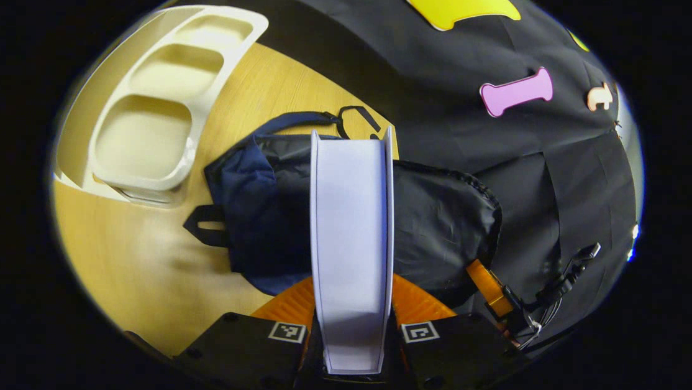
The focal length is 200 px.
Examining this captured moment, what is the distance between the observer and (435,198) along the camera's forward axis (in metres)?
0.24

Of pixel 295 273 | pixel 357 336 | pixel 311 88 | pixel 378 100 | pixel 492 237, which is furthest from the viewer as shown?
pixel 378 100

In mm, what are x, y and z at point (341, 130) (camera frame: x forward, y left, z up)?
(430, 10, 166)

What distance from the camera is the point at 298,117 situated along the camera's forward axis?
1.119 feet

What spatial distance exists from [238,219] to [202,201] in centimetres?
6.3

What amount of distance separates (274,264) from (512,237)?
0.99 metres

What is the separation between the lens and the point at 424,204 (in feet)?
0.81

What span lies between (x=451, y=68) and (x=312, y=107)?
364 millimetres

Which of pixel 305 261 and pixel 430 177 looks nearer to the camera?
pixel 430 177

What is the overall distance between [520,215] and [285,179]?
0.91m

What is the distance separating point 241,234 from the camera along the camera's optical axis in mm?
228

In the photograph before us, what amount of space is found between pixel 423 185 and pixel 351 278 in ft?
0.64

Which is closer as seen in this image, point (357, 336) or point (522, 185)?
point (357, 336)

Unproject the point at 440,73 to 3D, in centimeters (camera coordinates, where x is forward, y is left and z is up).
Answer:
(36.1, -23.1, 34.4)

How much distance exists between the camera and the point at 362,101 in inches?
21.96

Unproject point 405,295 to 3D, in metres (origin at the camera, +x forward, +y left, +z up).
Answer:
(0.099, -0.034, -0.067)

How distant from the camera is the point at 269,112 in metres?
0.32

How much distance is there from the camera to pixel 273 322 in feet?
0.22

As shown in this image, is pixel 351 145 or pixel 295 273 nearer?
pixel 351 145

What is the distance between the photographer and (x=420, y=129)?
2.071ft

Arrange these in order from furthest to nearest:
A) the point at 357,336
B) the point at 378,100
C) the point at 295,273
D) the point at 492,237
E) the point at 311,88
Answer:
the point at 378,100 → the point at 311,88 → the point at 295,273 → the point at 492,237 → the point at 357,336

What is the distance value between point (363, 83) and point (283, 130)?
0.31 meters

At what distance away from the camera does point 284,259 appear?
0.27 meters
